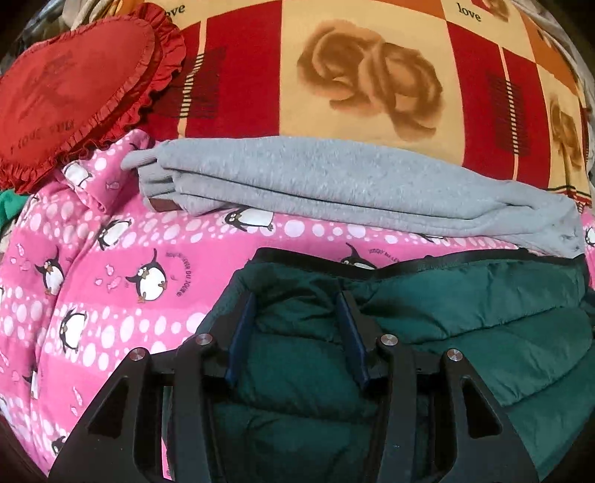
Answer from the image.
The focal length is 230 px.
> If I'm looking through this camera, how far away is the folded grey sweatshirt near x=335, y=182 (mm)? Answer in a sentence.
The folded grey sweatshirt near x=335, y=182 sits about 219 millimeters away.
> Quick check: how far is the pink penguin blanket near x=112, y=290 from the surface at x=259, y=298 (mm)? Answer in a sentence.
That's roughly 165 millimeters.
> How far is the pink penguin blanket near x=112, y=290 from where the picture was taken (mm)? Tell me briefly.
171 millimeters or so.
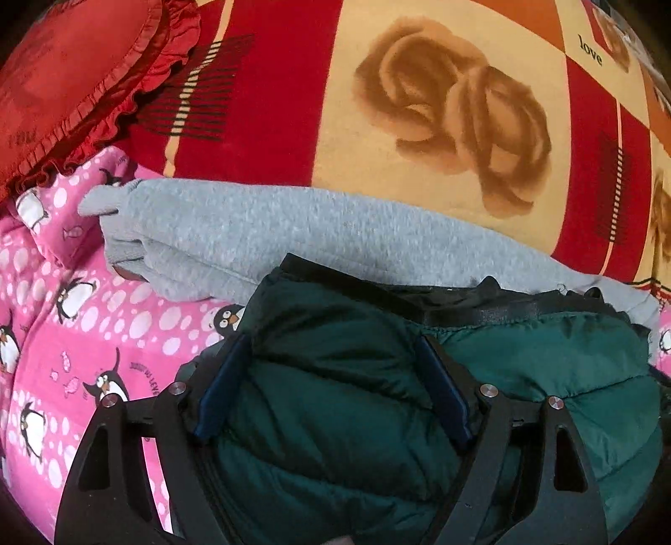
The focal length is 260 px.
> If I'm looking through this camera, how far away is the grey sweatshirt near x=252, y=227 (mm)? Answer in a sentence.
The grey sweatshirt near x=252, y=227 sits about 149 millimeters away.
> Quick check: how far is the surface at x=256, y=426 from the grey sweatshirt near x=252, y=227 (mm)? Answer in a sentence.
That's roughly 109 millimeters.
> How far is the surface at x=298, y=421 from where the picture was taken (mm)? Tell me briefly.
93 millimeters or so.
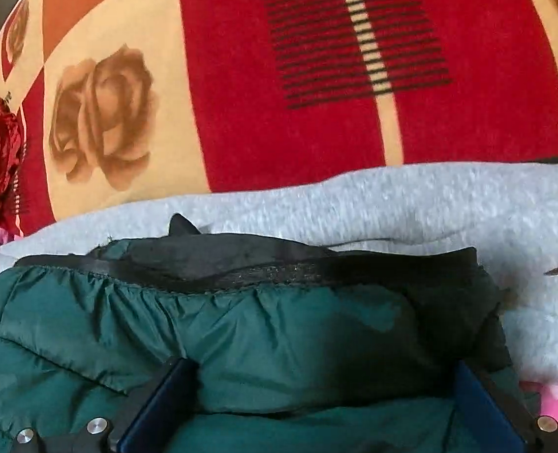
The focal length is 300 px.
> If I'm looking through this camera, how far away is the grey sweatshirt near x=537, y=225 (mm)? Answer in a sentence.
The grey sweatshirt near x=537, y=225 sits about 113 millimeters away.
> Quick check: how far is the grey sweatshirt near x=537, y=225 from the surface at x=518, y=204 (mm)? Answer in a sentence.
That's roughly 16 millimeters.
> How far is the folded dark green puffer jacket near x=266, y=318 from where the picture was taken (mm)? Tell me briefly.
102 millimeters or so.
